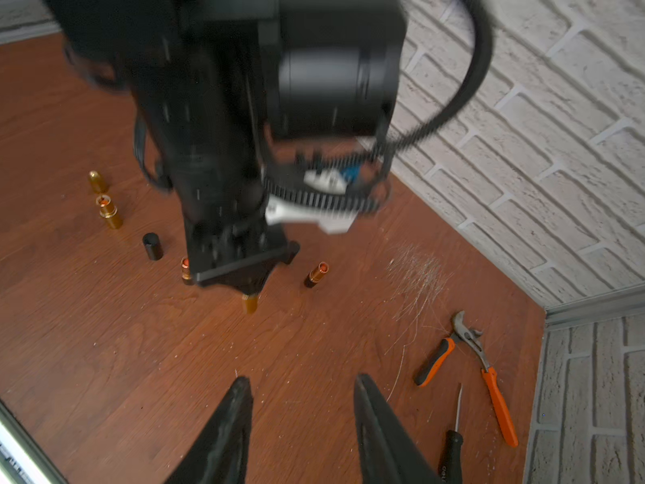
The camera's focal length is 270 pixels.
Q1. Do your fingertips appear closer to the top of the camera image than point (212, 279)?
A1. No

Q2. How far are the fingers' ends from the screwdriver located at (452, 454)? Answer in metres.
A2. Approximately 0.448 m

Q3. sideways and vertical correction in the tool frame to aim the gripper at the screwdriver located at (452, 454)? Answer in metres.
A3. 0.213 m to the right, 0.357 m down

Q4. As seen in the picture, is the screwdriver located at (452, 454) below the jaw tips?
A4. Yes

